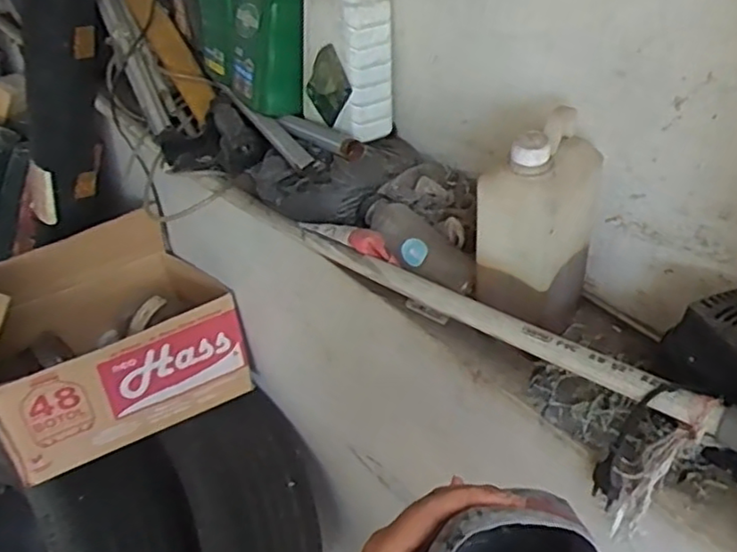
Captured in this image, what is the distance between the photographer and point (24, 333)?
3.762ft

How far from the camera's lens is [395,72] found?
720 millimetres

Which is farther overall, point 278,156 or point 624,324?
point 278,156

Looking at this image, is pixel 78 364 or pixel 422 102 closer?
pixel 422 102

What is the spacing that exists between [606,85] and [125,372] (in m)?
0.775

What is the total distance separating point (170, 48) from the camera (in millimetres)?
946

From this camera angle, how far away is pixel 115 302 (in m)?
1.214

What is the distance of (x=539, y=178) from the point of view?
0.489 meters

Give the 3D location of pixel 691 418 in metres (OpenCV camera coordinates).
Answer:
(0.224, 0.099, 0.457)

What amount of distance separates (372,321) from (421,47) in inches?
11.57

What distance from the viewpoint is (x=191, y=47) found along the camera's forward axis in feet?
3.115

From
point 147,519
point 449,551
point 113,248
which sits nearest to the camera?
point 449,551

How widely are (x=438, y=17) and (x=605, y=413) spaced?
396mm

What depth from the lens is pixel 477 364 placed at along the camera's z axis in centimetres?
60.9

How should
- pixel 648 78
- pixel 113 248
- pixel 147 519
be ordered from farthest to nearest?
1. pixel 113 248
2. pixel 147 519
3. pixel 648 78

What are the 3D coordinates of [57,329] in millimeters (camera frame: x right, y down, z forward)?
(-547, 95, 1184)

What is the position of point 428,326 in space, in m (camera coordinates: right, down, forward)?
(0.058, 0.049, 0.650)

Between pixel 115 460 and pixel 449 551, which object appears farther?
pixel 115 460

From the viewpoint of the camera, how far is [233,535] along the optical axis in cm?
103.8

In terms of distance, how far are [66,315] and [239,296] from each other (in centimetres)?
36.3

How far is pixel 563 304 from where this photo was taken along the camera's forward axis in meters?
0.600

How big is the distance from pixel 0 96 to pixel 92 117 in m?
0.463

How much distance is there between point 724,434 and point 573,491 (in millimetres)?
147
